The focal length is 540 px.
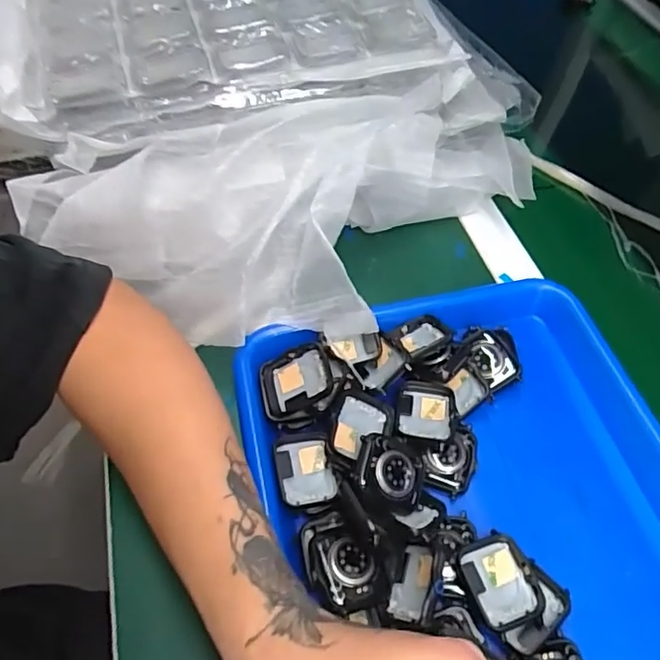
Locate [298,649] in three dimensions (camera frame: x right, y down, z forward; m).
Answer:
(-0.011, 0.112, 0.197)

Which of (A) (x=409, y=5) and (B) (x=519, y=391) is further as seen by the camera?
(A) (x=409, y=5)

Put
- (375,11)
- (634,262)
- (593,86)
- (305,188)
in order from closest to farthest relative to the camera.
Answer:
(305,188), (375,11), (634,262), (593,86)

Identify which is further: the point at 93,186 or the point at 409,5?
the point at 409,5

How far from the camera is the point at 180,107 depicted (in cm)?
36.7

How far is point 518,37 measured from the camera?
816 millimetres

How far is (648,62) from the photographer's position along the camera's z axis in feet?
2.594

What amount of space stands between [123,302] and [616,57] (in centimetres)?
80.8

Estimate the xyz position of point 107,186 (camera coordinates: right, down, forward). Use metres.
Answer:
(-0.145, -0.095, 0.360)

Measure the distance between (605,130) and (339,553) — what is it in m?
1.114

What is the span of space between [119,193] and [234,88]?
106 mm

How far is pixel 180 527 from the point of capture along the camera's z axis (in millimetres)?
256

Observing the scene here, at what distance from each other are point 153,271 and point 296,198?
0.372ft

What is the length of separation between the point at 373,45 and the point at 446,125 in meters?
0.082

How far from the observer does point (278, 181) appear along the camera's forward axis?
1.208ft

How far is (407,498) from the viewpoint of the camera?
30.8cm

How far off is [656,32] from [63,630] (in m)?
0.995

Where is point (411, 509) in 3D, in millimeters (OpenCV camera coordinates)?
(46, 101, 308)

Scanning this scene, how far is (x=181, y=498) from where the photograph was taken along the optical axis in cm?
26.0

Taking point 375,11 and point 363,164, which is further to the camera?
point 375,11

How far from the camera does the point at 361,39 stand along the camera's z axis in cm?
38.9

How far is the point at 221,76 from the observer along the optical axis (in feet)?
1.196

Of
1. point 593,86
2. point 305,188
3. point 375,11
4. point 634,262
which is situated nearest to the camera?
point 305,188
